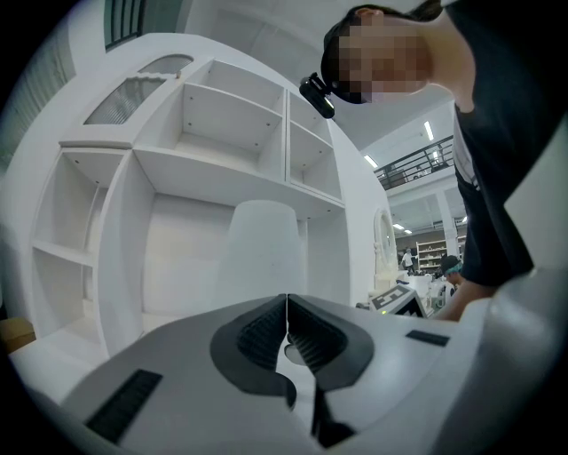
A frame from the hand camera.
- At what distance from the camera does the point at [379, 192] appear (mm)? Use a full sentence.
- The estimated depth of the point at [379, 192] from the camera is 1602 mm.
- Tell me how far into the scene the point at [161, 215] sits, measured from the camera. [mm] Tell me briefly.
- The depth at the point at [161, 215] is 372 mm.
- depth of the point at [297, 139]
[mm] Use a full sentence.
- The camera's distance to the point at [297, 139] comes out to 545 mm.
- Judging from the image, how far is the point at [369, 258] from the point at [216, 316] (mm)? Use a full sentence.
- Measured point to point, the point at [369, 258] and the point at [216, 316] are 1271 mm apart.
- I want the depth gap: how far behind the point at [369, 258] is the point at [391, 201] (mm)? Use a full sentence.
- Measured from the camera, the point at [391, 201] sits behind the point at [369, 258] by 2157 mm.
